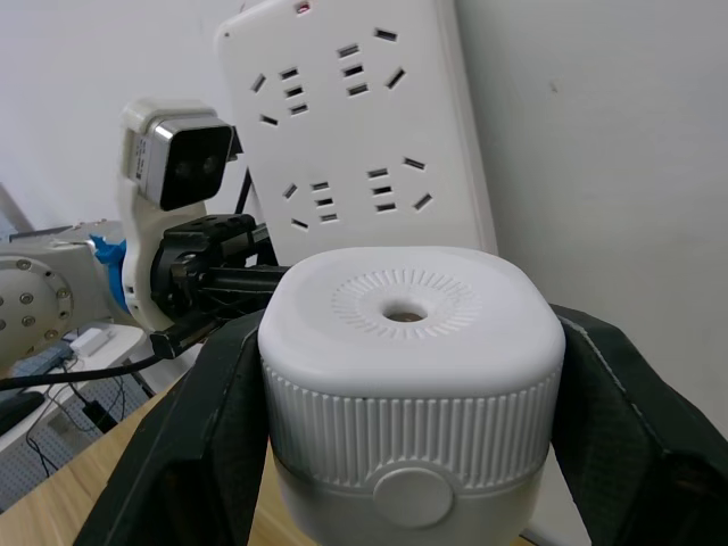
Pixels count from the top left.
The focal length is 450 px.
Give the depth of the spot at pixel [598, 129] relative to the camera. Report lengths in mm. 165 mm
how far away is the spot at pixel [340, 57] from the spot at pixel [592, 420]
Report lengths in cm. 13.4 cm
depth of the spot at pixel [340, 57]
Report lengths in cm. 15.2 cm
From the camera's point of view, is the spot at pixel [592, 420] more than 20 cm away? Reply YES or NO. NO
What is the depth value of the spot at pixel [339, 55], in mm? 152 mm
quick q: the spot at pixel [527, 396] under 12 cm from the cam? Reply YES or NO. YES
